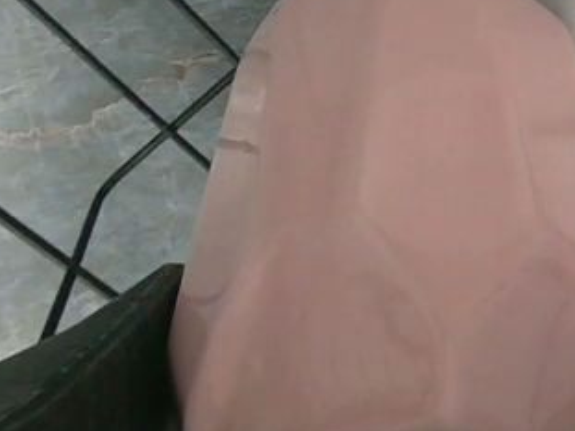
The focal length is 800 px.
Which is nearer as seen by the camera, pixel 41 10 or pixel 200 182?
pixel 41 10

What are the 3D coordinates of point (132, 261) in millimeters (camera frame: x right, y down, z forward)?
(-48, 15, 269)

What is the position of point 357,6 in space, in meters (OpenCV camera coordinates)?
(0.013, -0.038, 0.144)

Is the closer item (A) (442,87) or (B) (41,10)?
(A) (442,87)

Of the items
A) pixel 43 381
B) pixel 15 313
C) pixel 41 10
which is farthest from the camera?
pixel 15 313

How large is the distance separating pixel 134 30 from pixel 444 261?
0.147 meters

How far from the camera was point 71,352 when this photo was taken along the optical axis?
0.107 meters

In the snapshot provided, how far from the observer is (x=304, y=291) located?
11.1 centimetres

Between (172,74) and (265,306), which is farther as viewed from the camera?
(172,74)

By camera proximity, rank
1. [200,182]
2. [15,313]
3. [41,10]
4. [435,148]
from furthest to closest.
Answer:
[15,313] → [200,182] → [41,10] → [435,148]

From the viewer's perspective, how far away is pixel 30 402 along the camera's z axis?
0.091 meters

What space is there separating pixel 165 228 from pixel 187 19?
0.069 meters

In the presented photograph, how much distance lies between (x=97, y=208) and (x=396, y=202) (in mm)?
160

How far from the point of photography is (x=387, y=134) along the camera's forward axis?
0.122 meters

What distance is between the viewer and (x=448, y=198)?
0.115m

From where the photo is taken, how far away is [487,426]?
0.098 meters

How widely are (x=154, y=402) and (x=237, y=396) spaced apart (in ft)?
0.073

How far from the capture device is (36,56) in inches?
9.15

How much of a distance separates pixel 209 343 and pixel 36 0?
14.3 cm

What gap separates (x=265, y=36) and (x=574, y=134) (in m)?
0.061

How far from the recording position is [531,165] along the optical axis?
121 millimetres

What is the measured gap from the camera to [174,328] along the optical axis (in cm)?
12.8

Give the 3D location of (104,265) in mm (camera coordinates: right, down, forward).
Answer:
(-57, 16, 269)
